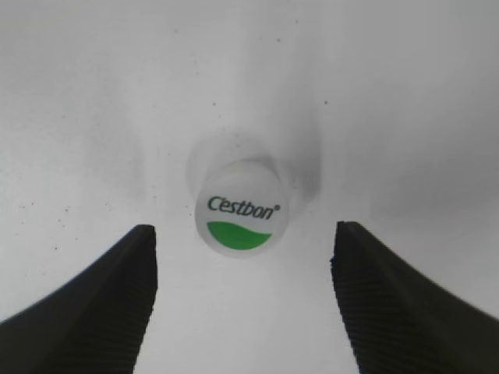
Q: the 3d offset from hand to the cap at (239, 209) in hand frame
(in millimetres)
A: left 2; up 15; forward 0
